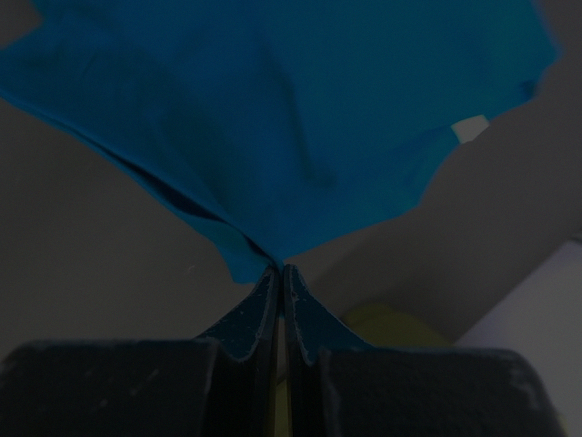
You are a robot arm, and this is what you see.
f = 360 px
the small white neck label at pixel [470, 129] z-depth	324 millimetres
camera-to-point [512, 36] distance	299 millimetres
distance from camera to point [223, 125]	233 millimetres
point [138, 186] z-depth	230 millimetres
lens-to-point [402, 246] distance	357 millimetres
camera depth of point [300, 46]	230 millimetres
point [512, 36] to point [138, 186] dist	325 millimetres
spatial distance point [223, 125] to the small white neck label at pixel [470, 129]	228 millimetres
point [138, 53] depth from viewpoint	200 millimetres
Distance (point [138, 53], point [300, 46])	99 millimetres
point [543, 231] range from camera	460 millimetres
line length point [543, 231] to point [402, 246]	241 millimetres
